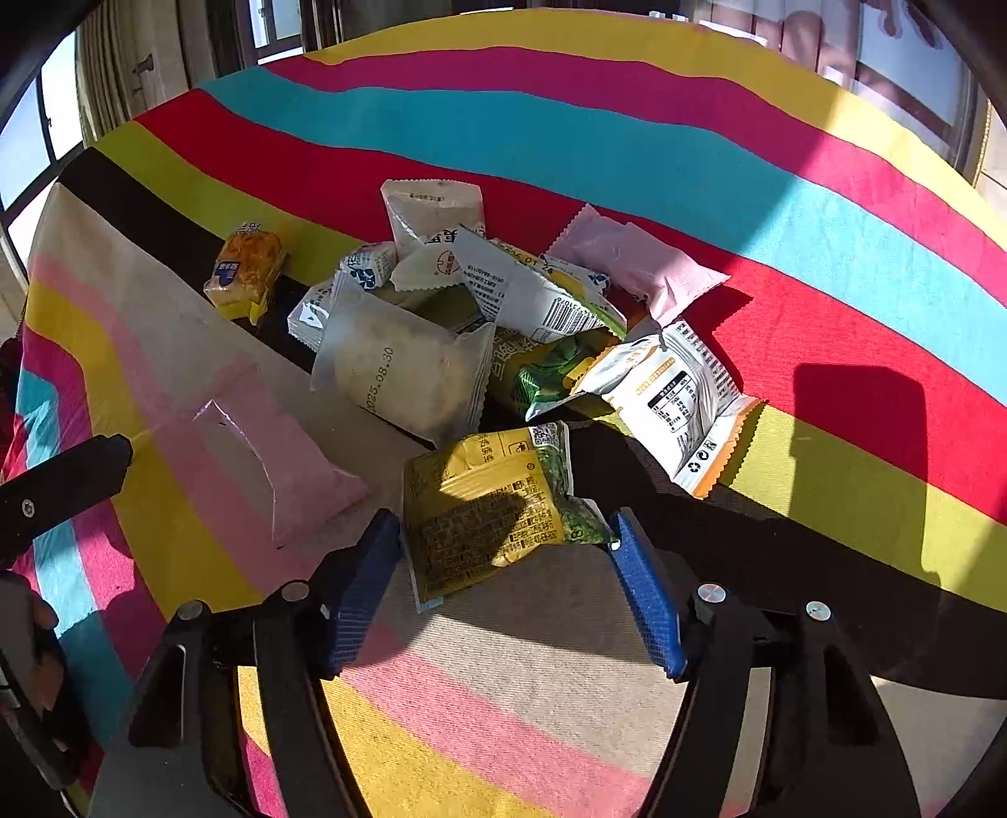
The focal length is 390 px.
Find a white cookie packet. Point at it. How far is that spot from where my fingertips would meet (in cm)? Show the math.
Where the fingertips would meet: pixel (509, 525), depth ≈ 12.9 cm
White cookie packet: pixel (421, 376), depth ≈ 12.6 cm
Ahead = object depth − fingertip depth = 12.6 − 12.9 = -0.3 cm
Right of the fingertips ≈ -2.9 cm
Down from the fingertips ≈ -5.0 cm
Distance = √(ahead² + right² + down²) = √((-0.3)² + (-2.9)² + (-5.0)²) = 5.8 cm
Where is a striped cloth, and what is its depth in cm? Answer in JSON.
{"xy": [630, 131], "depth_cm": 15.7}
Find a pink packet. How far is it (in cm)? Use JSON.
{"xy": [648, 268], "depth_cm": 13.7}
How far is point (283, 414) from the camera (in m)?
0.12
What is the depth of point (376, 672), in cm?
9.4
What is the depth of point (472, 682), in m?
0.09
